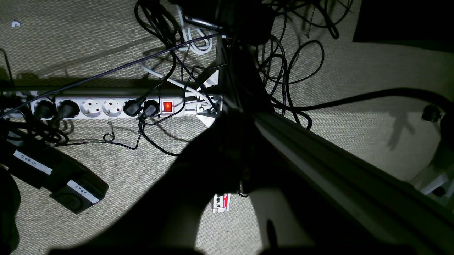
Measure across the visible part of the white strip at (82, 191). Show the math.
Real size ≈ 9.2 cm
Endpoints: (68, 181), (97, 202)
Size in the image = √((97 − 68)² + (202 − 181)²) = 36 px
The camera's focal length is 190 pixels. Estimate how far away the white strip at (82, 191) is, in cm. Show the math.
Depth = focal length × real size / size in the image = 190 × 9.2 / 36 = 48.6 cm
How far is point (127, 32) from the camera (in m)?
0.461
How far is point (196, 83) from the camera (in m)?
0.494
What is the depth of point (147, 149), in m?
0.571
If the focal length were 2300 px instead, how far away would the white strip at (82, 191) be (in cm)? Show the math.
Depth = focal length × real size / size in the image = 2300 × 9.2 / 36 = 587.8 cm
